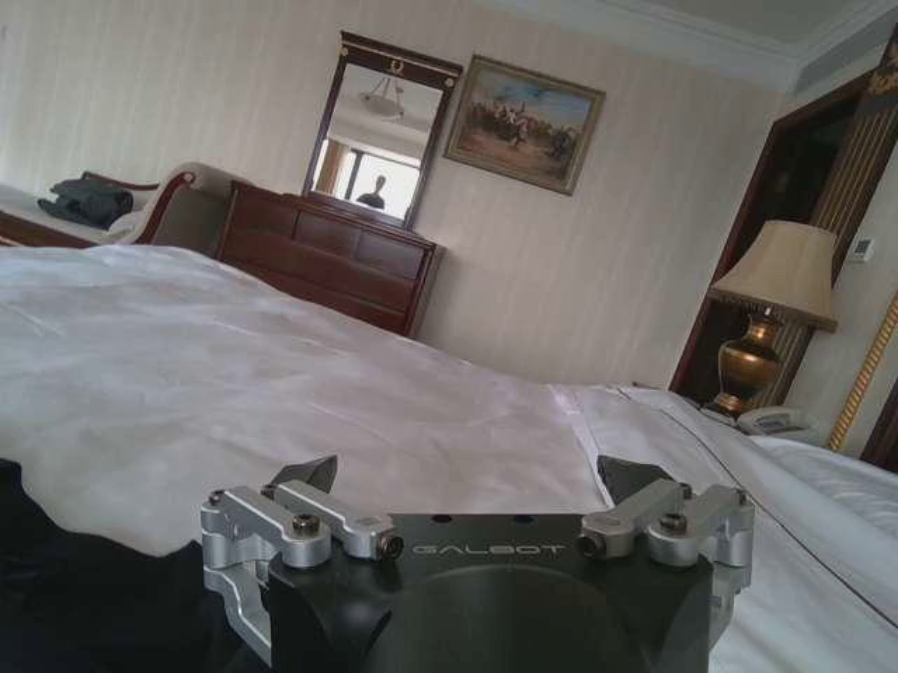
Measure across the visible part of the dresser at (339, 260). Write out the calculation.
Actual size ≈ 115.7 cm
Opposite edges: (226, 223), (427, 290)
Size in pixels = √((427 − 226)² + (290 − 223)²) = 212 px
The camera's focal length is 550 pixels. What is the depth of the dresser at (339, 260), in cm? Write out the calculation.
Depth = focal length × actual size ÷ size in pixels = 550 × 115.7 ÷ 212 = 300.2 cm
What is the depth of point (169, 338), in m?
0.78
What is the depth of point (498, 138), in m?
3.24
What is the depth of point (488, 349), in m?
3.42
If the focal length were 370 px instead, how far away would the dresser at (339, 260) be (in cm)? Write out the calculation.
Depth = focal length × actual size ÷ size in pixels = 370 × 115.7 ÷ 212 = 201.9 cm
